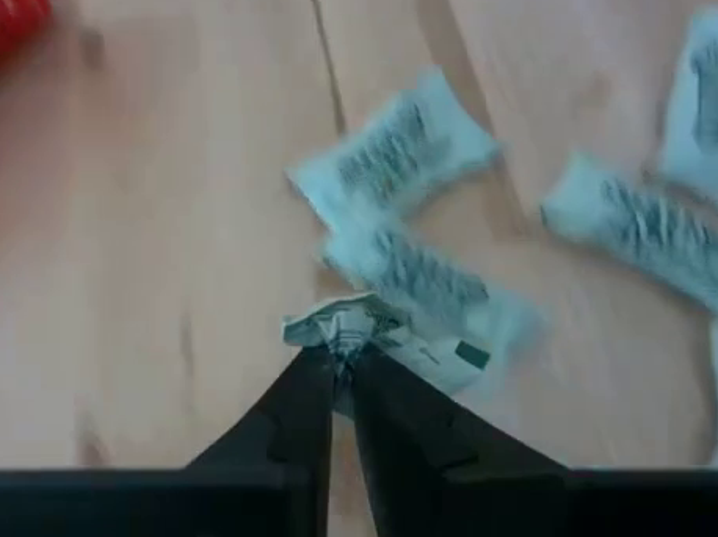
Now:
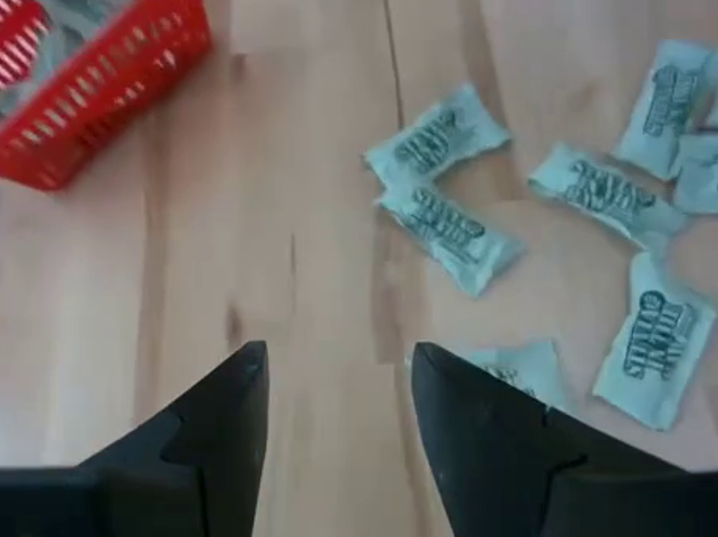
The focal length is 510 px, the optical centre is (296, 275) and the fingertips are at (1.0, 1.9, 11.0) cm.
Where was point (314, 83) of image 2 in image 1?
[207, 69]
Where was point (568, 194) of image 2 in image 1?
[603, 234]
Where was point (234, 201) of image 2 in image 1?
[87, 250]
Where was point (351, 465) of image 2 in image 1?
out of view
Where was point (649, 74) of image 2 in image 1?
[684, 59]
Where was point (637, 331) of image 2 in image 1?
out of view
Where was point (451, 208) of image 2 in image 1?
[434, 259]
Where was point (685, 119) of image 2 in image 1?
out of view
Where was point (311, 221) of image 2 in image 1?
[213, 283]
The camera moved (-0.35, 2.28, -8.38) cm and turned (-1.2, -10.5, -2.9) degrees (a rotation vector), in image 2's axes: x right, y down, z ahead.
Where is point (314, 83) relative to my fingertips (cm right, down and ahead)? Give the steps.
In image 1: (207, 69)
Lens distortion: small
With the camera's turn undone = (207, 69) rotated by (1.2, 10.5, 2.9) degrees = (312, 57)
Shift in y = 57 − 83 = -26 px
Pixels from centre = 57 − 275 = -218 px
Depth = (focal length × move down − pixels from centre × move ahead) ÷ shift = (510 × 2.28 − (-218) × (-8.38)) ÷ (-26) = (1162.8 − 1826.84) ÷ (-26) = -664.04 ÷ (-26) = 25.5 cm
Right of the camera = (x − centre x) × depth ÷ focal length = (314 − 296) × 25.5 ÷ 510 = 0.9 cm
Down from the camera = (y − centre y) × depth ÷ focal length = (83 − 275) × 25.5 ÷ 510 = -9.6 cm
Offset = (right, down, depth) − fingertips = (0.9, -9.6, 25.5) − (1.0, 1.9, 11.0) = (-0.1, -11.5, 14.5) cm
Would closing now pinch that exact spot? no
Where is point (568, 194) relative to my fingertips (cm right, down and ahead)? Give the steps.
In image 1: (603, 234)
Lens distortion: small
With the camera's turn undone = (603, 234) rotated by (1.2, 10.5, 2.9) degrees = (751, 237)
Shift in x = 751 − 568 = 183 px
Pixels from centre = 751 − 296 = 455 px
Depth = (focal length × move right − pixels from centre × move ahead) ÷ shift = (510 × (-0.35) − 455 × (-8.38)) ÷ 183 = (-178.5 − (-3812.9)) ÷ 183 = 3634.4 ÷ 183 = 19.9 cm
Right of the camera ≈ 10.8 cm
Down from the camera ≈ -3.2 cm
Offset = (right, down, depth) − fingertips = (10.8, -3.2, 19.9) − (1.0, 1.9, 11.0) = (9.8, -5.1, 8.9) cm
Would closing now pinch that exact spot? no
